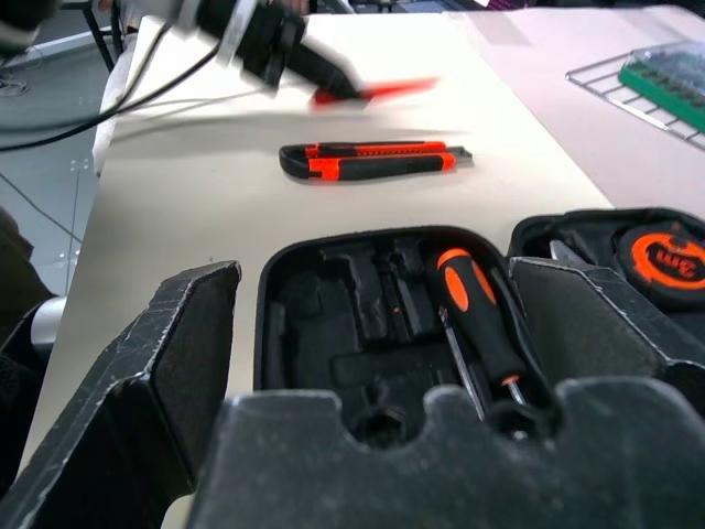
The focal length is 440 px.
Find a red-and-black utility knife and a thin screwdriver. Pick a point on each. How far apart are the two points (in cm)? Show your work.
Red-and-black utility knife: at (334, 162), depth ≈ 32.6 cm
Thin screwdriver: at (474, 308), depth ≈ 22.9 cm
Difference in the image plane ≈ 12.3 cm
Depth difference = 32.6 - 22.9 = 9.7 cm
Distance = √(difference in the image plane² + depth difference²) = √(12.3² + 9.7²) = 15.7 cm
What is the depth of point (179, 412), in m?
0.06
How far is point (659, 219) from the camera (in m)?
0.28
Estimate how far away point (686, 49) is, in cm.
46.6
